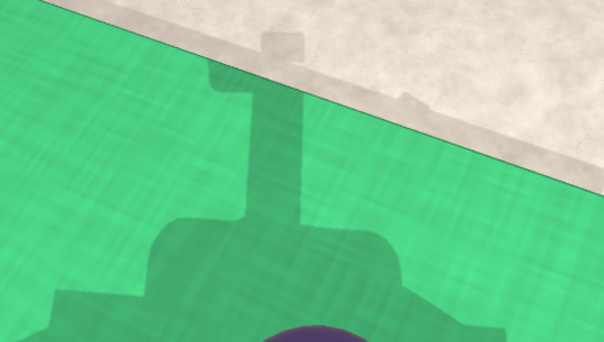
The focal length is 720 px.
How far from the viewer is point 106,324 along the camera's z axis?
0.194m

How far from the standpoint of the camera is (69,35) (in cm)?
25.0

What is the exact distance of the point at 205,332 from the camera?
7.52 inches

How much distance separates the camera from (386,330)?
0.188 meters

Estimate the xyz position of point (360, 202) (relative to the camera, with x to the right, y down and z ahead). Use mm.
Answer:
(17, 9, 208)

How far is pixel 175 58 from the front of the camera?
0.791ft

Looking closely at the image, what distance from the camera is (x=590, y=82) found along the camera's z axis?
128.5 centimetres

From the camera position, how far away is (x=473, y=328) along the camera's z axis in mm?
187

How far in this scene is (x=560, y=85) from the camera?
4.221 ft

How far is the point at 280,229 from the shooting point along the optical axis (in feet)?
0.674
